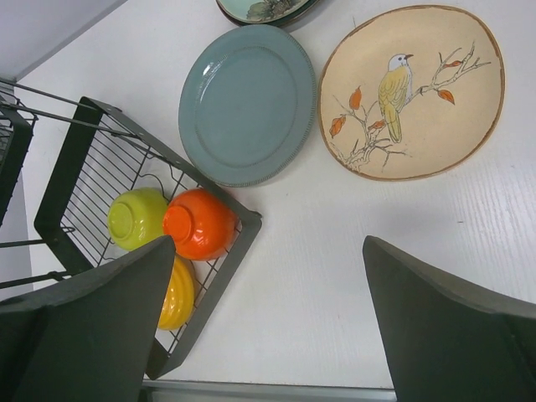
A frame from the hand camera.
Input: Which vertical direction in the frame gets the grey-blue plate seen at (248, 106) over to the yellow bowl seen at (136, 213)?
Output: down
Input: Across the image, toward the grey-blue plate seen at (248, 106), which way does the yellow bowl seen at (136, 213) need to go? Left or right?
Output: right
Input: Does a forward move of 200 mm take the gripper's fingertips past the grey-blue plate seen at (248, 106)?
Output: no
